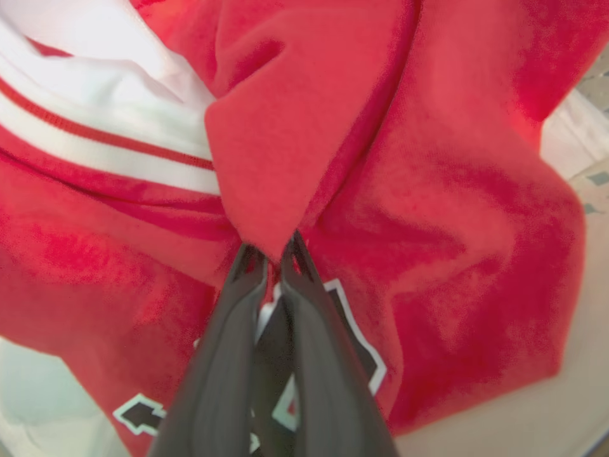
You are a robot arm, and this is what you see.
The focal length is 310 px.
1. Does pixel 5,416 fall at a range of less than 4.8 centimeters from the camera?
no
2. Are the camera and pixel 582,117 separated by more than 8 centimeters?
yes
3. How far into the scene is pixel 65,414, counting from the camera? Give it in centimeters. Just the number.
11.4
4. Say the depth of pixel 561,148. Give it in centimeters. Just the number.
13.4
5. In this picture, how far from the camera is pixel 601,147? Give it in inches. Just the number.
5.0
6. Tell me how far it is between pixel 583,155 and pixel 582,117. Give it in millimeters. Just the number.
15
